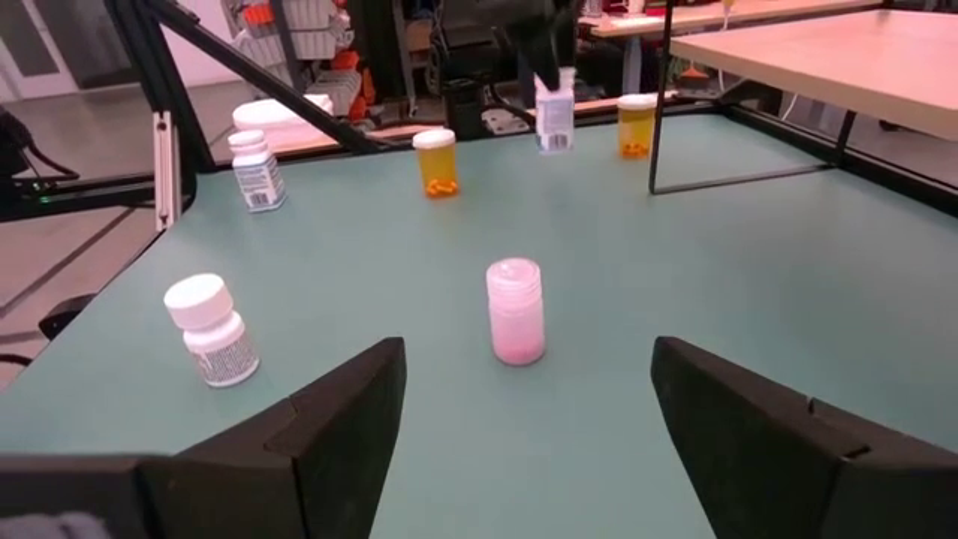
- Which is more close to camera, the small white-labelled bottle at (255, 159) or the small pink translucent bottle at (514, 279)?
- The small pink translucent bottle
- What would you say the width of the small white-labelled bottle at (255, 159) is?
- Roughly 1.7 in
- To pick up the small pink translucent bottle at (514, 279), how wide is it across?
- Roughly 1.2 in
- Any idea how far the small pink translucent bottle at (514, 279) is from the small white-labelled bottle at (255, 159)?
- Roughly 15.3 in
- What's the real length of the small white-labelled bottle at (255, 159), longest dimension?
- Roughly 3.5 in
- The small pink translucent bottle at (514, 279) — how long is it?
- Roughly 2.6 in
